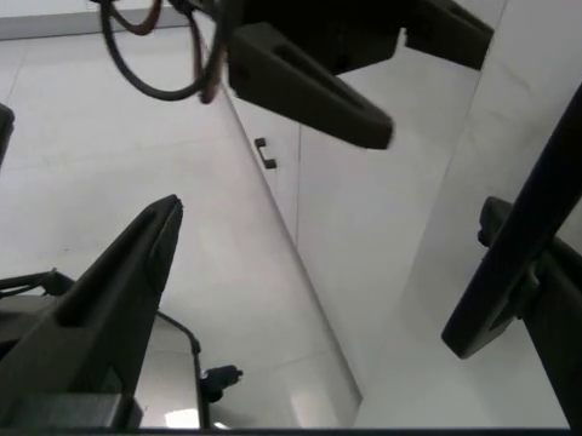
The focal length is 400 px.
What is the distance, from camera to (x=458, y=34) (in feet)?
0.600

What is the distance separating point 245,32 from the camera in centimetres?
13.0

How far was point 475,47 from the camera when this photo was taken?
0.180 metres

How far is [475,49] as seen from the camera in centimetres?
18.1

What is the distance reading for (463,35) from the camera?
0.594ft

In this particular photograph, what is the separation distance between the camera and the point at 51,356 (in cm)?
6.7

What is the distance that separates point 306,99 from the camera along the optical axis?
0.403ft

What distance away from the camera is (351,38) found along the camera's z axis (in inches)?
6.93

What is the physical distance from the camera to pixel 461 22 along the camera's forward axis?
0.179 m
